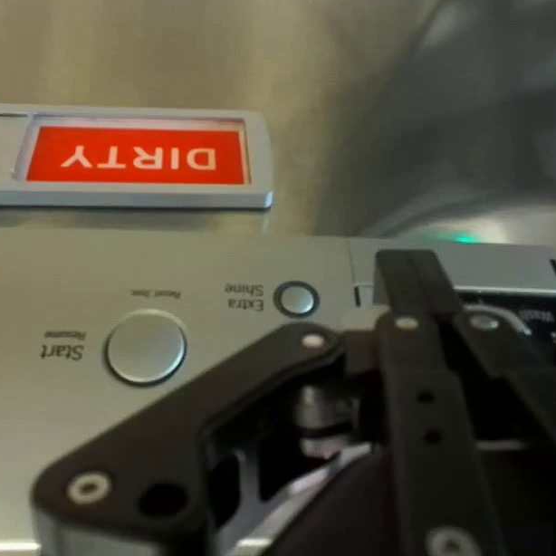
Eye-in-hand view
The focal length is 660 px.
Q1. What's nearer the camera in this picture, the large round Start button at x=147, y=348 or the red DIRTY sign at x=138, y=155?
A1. the large round Start button

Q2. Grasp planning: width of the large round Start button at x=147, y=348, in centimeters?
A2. 2.2 cm

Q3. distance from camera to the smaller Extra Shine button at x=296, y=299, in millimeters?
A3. 194 mm

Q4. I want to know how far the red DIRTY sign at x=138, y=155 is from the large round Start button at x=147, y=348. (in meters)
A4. 0.089 m

